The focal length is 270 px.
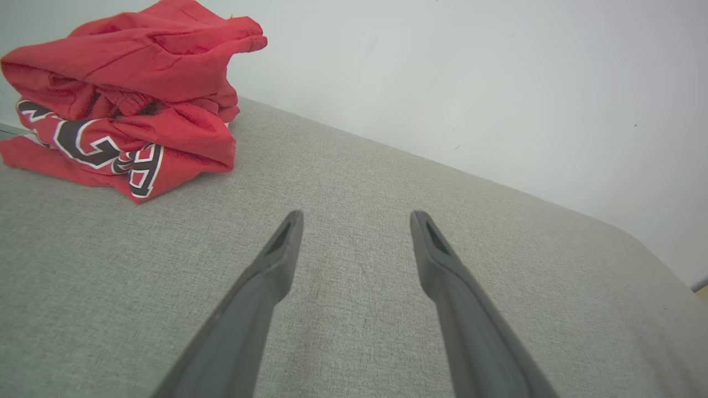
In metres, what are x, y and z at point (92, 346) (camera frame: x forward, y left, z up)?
(0.141, 0.142, -0.085)

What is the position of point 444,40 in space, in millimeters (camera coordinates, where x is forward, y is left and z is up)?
(490, -168, 280)

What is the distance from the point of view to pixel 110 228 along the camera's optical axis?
7.41 inches

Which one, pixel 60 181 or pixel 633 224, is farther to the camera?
pixel 633 224

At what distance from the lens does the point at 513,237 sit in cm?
33.5

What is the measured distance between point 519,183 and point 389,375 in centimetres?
64.6

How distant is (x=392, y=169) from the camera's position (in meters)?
0.37

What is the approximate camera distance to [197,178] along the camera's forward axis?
0.804ft

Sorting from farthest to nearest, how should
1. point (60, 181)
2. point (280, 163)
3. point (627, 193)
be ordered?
1. point (627, 193)
2. point (280, 163)
3. point (60, 181)

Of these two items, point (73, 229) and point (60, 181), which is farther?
point (60, 181)

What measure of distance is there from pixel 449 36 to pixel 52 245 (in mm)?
586

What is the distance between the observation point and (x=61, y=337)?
138 mm

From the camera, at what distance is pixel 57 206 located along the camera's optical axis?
0.619ft

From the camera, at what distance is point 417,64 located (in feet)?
1.68

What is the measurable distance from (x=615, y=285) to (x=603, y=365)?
15.5 cm

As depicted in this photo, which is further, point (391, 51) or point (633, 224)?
point (633, 224)

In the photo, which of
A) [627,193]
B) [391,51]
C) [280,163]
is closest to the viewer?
[280,163]

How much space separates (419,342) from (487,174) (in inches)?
21.91

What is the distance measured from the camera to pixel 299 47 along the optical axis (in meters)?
0.49

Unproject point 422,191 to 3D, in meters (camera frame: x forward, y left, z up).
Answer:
(0.348, -0.089, 0.001)

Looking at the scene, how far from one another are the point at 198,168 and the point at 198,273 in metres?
0.09

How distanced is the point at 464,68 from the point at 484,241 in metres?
0.37

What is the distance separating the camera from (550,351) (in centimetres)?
22.7
